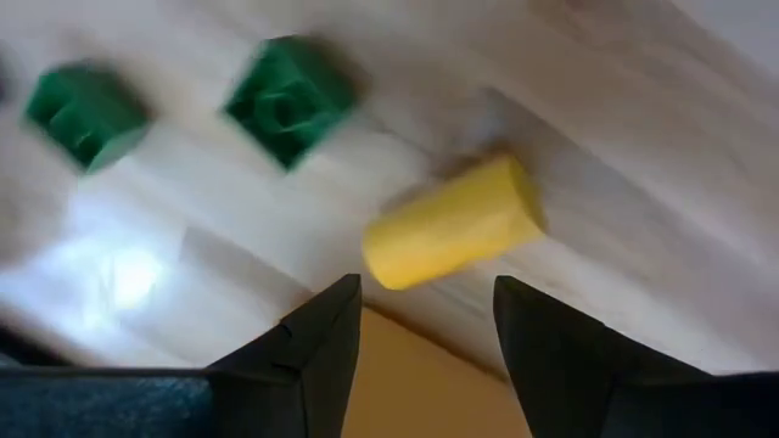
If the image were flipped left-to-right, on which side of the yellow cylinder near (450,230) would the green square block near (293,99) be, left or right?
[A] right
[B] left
A
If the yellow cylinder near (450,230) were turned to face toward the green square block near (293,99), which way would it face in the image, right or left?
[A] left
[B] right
A
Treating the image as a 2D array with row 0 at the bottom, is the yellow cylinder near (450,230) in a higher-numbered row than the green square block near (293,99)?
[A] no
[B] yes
A
